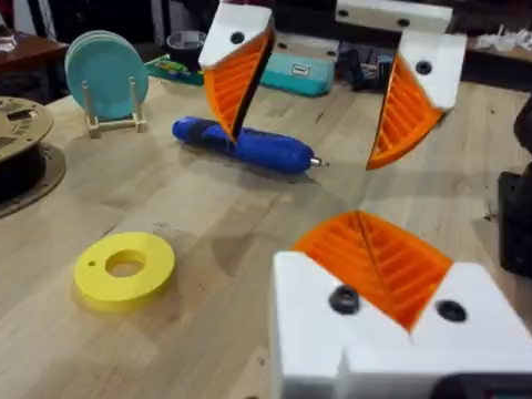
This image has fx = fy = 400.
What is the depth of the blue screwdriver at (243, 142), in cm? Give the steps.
Actual span ≈ 22.3 cm
Edge pixels: (173, 124), (326, 165)
Apparent span = √((326 - 173)² + (165 - 124)²) = 158 px
Depth = focal length · actual span / apparent span = 400 · 22.3 / 158 = 56.5 cm
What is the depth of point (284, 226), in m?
0.446
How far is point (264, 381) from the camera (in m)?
0.300
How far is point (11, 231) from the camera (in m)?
0.423
